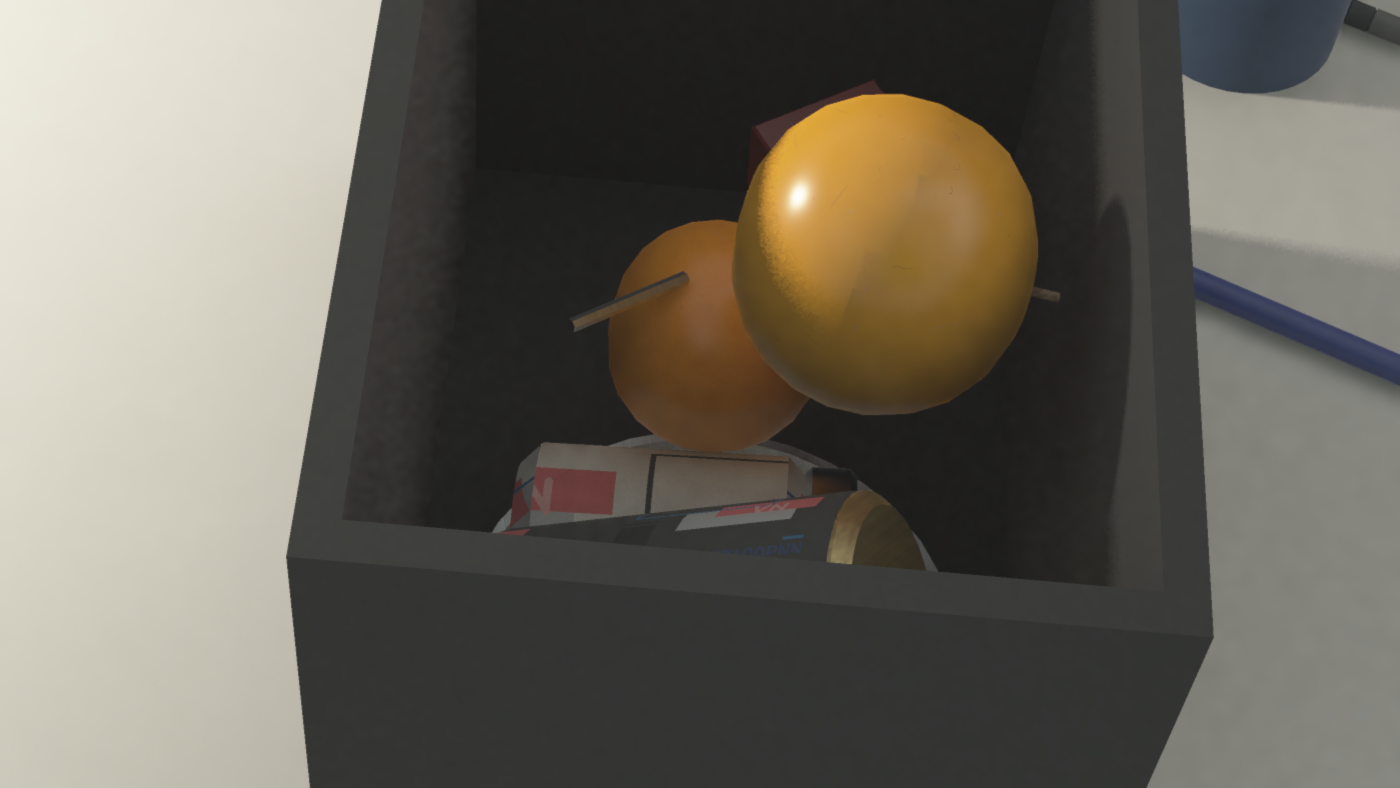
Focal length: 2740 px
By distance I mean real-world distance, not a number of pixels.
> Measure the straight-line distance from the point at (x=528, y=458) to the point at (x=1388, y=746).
The distance is about 0.28 m.
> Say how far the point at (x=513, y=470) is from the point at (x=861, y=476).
The distance is about 0.11 m.
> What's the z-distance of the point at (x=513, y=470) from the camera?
It's roughly 0.86 m from the lens.
